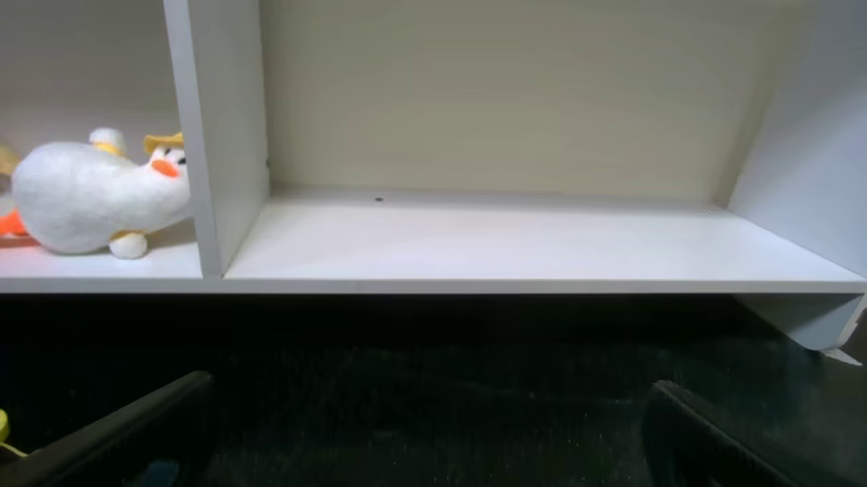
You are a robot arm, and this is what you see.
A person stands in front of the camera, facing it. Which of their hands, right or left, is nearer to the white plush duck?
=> right
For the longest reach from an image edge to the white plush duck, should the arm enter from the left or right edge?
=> right
